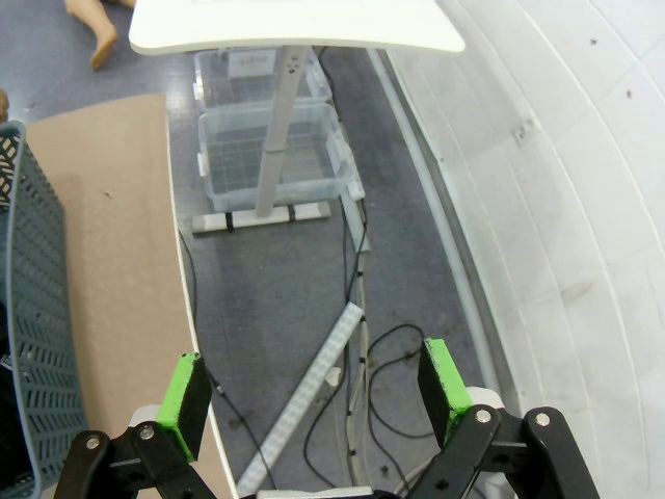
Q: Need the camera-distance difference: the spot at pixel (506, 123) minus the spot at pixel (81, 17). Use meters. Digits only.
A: -0.188
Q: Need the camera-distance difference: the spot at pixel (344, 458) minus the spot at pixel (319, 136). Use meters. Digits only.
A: -0.411
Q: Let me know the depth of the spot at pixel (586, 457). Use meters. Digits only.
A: 0.908
